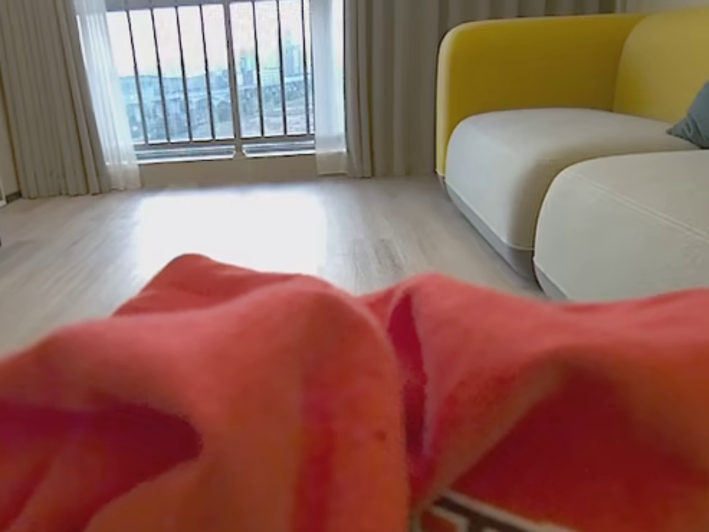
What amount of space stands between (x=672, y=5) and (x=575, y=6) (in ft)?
1.891

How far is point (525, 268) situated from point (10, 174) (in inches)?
101.81

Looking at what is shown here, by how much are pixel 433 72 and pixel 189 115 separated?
1.207 m

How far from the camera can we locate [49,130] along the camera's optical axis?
3.377m

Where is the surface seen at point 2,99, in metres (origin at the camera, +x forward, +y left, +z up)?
(3.287, 1.634, 0.771)

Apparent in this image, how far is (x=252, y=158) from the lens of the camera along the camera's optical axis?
359.3 cm

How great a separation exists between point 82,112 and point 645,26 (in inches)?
93.27

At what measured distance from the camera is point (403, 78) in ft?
11.440

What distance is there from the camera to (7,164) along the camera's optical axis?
3.317 m

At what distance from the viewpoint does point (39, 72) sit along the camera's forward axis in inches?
130.08

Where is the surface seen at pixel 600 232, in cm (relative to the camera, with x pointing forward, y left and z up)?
(134.6, -43.8, 5.6)

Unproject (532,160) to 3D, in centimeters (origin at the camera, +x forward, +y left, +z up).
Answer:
(180.5, -42.3, 24.7)

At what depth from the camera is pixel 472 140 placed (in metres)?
2.399

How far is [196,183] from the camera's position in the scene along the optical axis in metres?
3.593

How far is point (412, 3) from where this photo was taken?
3407 millimetres

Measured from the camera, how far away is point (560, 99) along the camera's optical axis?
8.921ft

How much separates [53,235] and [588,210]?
6.617 ft
